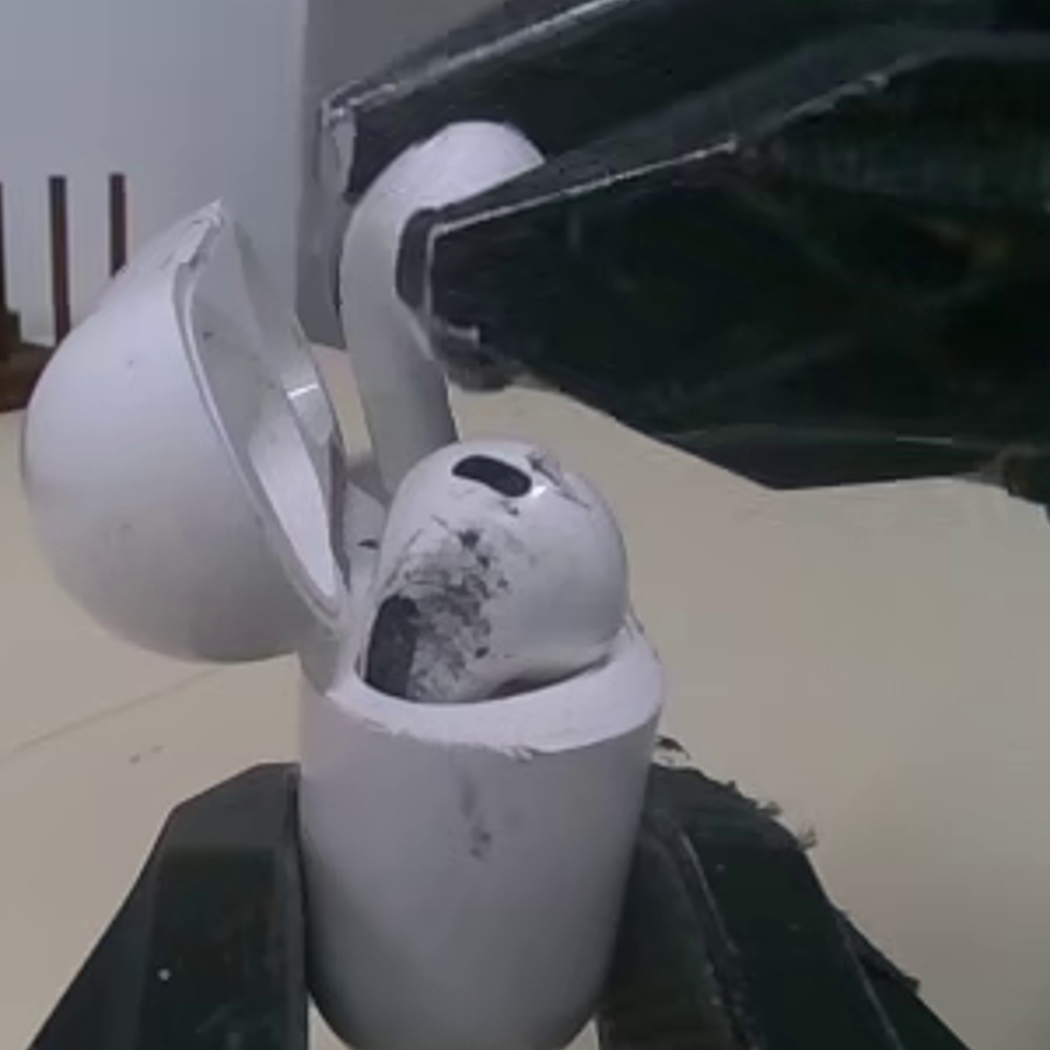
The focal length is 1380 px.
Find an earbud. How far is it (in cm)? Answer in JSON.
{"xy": [502, 575], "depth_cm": 7.1}
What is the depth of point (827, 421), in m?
0.084
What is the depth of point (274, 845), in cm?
7.8
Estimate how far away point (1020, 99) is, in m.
0.074
